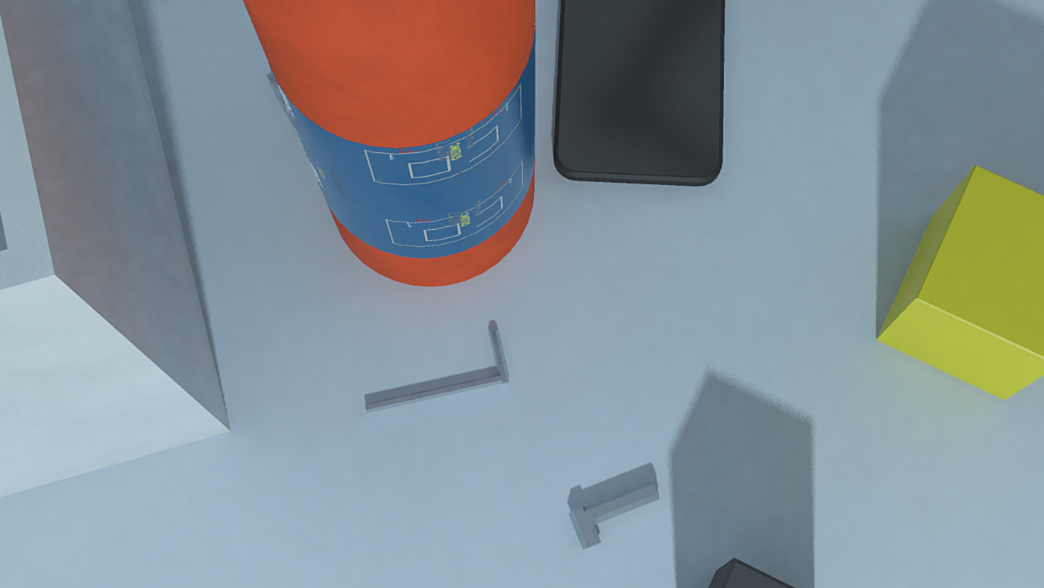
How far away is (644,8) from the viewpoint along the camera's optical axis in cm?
61.8

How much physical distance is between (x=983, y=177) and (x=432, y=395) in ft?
0.76

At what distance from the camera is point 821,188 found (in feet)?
1.98

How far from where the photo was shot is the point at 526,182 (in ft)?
1.80

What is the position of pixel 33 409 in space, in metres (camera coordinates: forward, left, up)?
(0.469, 0.163, -0.038)

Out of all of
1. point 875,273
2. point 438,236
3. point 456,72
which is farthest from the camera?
point 875,273

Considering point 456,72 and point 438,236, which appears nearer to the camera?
point 456,72

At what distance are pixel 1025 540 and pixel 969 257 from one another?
121 mm

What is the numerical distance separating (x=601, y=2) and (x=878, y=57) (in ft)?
0.41

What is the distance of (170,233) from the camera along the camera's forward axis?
56.6 centimetres

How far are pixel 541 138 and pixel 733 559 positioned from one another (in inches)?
8.04

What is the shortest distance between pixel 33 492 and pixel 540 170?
0.25 meters

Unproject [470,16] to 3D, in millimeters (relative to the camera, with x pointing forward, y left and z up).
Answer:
(377, 14, 74)

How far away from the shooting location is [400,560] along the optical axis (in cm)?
56.1

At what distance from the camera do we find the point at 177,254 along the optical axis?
570 mm

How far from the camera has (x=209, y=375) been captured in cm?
56.2

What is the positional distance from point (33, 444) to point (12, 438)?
0.61 inches

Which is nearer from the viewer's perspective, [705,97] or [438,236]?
[438,236]

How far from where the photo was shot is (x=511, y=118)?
1.537 feet

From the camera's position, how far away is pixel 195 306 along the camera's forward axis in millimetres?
578

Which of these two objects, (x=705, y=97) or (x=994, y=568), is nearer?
(x=994, y=568)

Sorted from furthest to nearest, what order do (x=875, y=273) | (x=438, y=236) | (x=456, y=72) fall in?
(x=875, y=273) → (x=438, y=236) → (x=456, y=72)

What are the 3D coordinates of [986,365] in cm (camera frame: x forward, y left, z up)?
(55.0, -18.1, -2.8)
